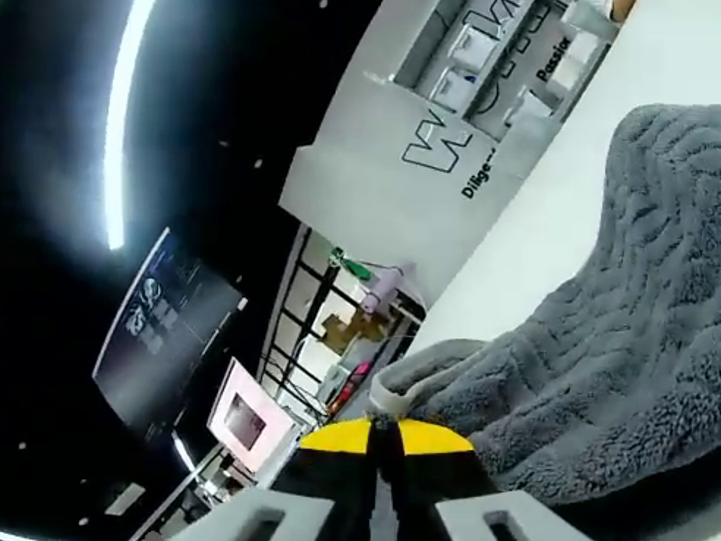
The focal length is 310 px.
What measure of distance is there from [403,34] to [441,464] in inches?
116.94

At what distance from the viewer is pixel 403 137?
2.475 metres

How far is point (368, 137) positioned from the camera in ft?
8.384

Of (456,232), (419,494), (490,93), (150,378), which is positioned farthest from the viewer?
(456,232)

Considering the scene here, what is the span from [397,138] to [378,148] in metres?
0.190

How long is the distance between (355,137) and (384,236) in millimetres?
959

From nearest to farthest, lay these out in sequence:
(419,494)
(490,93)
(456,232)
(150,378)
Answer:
1. (419,494)
2. (150,378)
3. (490,93)
4. (456,232)

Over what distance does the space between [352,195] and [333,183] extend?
0.219 metres

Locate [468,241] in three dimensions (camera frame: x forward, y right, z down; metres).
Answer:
(2.588, 0.940, -0.257)

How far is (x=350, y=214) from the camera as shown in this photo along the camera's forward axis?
2.879 metres

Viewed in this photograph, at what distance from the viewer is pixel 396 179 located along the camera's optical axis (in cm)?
259.2

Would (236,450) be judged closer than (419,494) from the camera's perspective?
No

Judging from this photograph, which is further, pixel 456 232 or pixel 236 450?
pixel 456 232

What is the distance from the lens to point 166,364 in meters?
0.901

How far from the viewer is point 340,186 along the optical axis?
9.192ft

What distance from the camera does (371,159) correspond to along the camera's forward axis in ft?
8.525

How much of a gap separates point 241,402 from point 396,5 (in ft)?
10.290

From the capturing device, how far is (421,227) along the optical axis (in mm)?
2696

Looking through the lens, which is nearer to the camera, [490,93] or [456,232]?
[490,93]

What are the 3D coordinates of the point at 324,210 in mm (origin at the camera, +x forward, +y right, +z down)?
(2944, -351, -578)

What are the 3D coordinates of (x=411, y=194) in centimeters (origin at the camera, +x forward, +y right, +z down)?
(260.5, 43.3, -66.2)

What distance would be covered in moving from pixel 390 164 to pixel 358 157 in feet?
0.999

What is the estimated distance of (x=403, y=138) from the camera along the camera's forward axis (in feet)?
8.124
